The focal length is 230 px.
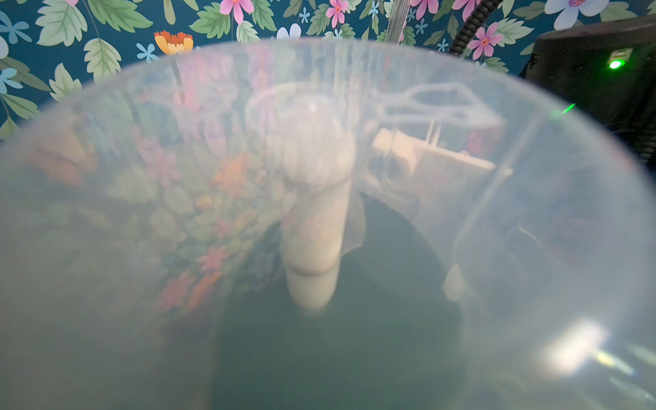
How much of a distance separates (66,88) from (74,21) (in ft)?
0.30

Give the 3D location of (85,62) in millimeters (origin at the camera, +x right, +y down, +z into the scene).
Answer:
(-358, -208, 355)

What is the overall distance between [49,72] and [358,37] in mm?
654

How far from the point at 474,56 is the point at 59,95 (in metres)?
0.84

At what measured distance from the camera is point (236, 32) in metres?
0.46

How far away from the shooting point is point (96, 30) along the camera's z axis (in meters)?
0.34

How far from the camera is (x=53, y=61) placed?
33.5 cm

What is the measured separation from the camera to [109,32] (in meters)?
0.35

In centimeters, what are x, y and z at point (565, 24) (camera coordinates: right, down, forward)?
(49.9, -34.0, 46.0)

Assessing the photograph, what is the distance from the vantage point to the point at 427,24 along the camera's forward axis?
0.64 m

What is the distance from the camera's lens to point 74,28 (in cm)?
33.2

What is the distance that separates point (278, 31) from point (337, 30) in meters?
0.17

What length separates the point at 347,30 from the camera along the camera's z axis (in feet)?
2.01

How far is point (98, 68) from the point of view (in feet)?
1.20

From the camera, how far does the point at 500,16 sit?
0.51 meters

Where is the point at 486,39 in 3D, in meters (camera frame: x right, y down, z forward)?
(0.400, -0.369, 0.541)
